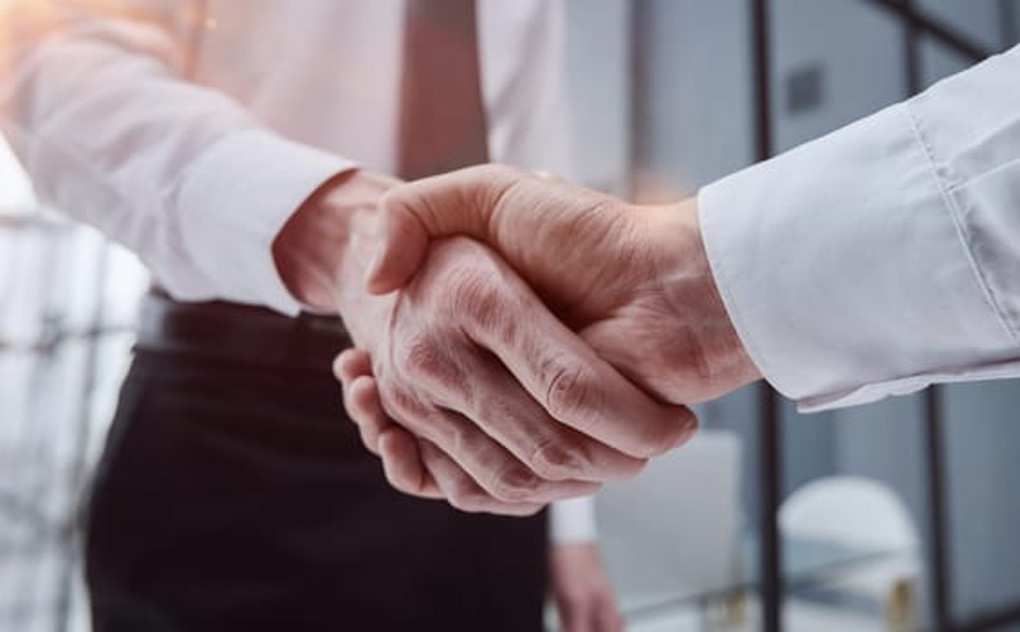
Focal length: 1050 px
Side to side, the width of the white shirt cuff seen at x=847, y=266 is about 9 cm.
